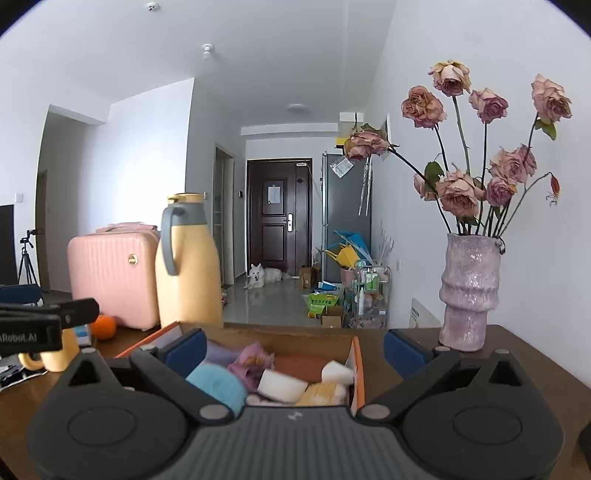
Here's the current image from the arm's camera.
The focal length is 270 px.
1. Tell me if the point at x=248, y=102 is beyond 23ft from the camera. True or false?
False.
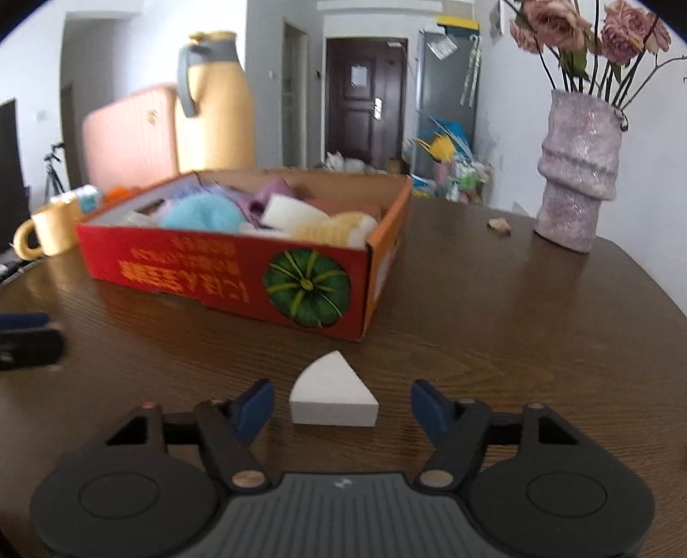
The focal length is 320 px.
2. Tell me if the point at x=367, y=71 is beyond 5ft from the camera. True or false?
True.
